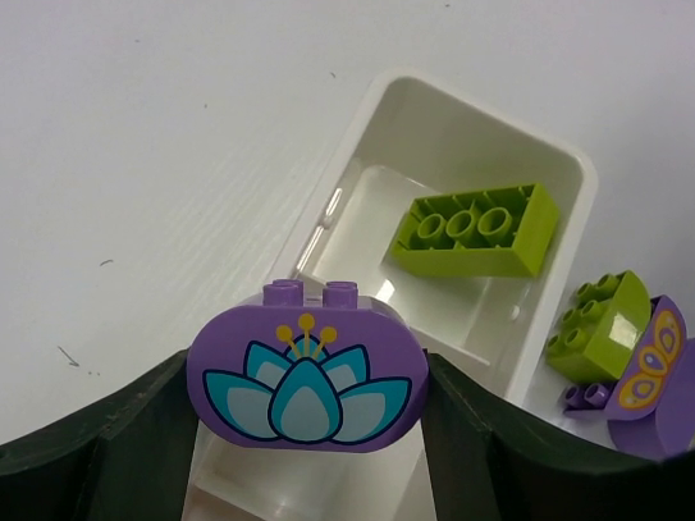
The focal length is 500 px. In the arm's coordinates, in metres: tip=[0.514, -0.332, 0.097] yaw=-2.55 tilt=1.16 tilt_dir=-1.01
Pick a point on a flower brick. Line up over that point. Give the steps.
Flower brick: pixel (307, 378)
Going straight down, the gripper lands at: (309, 363)
Gap right in the image ≈ -0.001 m
Gap up in the image ≈ -0.007 m
Image right, in the arm's axes = (cos(yaw), sin(yaw)) = (cos(-2.55), sin(-2.55)) = (-0.830, -0.558)
Image up, in the arm's axes = (-sin(yaw), cos(yaw)) = (0.558, -0.830)
Move = gap right × image right + gap up × image up = -0.001 × (-0.830, -0.558) + (-0.007) × (0.558, -0.830) = (-0.003, 0.006) m
New position = tip + move = (0.514, -0.332) + (-0.003, 0.006) = (0.511, -0.326) m
Distance to move = √((-0.003)² + 0.006²) = 0.007 m
Lined up already (within 0.02 m)? 0.007 < 0.02, so yes
